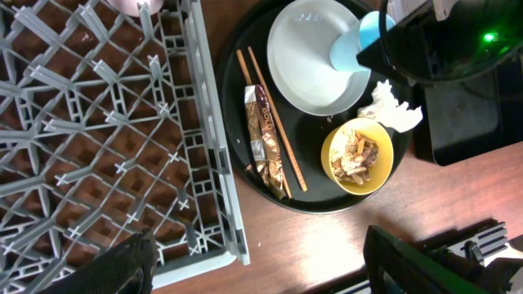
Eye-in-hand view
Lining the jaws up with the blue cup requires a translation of 0.134 m right and 0.052 m up.
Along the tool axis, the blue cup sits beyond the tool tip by 0.313 m.
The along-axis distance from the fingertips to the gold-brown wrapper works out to 0.278 m.
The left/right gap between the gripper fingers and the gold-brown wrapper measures 0.003 m right.
